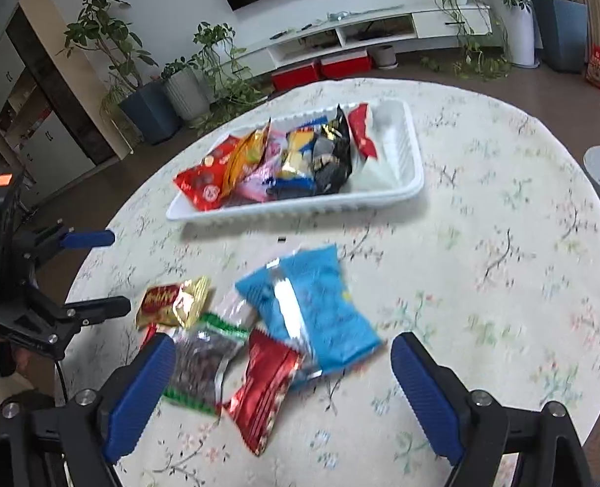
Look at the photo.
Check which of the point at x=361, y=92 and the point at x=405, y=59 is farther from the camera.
The point at x=405, y=59
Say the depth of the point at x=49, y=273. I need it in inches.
About 69.5 inches
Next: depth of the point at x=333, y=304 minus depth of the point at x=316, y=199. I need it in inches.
About -2.4 inches
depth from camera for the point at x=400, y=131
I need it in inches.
About 12.4 inches
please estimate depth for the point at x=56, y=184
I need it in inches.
About 121.2 inches
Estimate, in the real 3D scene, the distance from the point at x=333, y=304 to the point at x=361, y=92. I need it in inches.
About 15.8 inches
